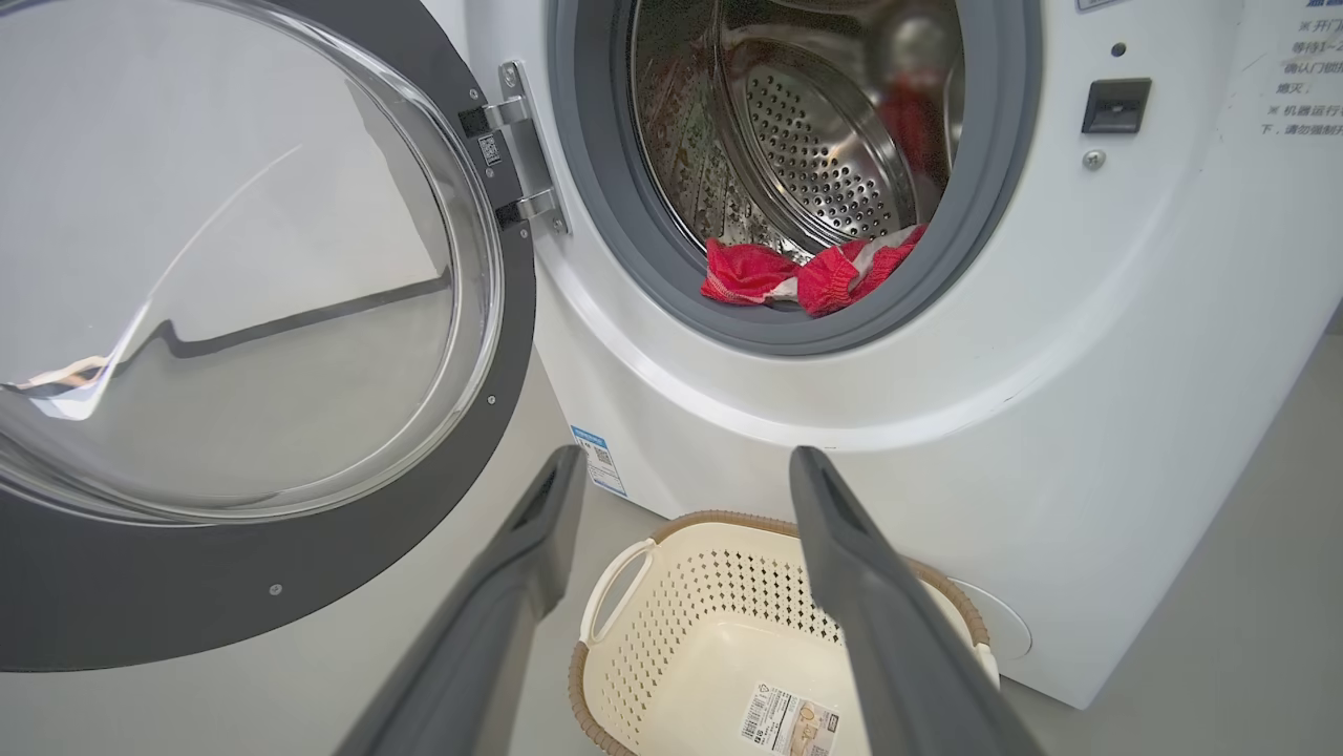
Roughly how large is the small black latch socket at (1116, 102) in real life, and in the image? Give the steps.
True size ≈ 2.2 cm
Opposite edges: (1116, 80), (1116, 132)
Apparent size = 132 - 80 = 52 px
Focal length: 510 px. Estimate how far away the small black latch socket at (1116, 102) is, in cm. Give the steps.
Distance from the camera = focal length × true size / apparent size = 510 × 2.2 / 52 = 21.6 cm
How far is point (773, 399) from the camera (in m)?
0.455
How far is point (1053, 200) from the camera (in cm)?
25.1
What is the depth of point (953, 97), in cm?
53.2
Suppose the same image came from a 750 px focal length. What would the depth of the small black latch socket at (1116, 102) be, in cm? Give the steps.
Distance from the camera = focal length × true size / apparent size = 750 × 2.2 / 52 = 31.7 cm
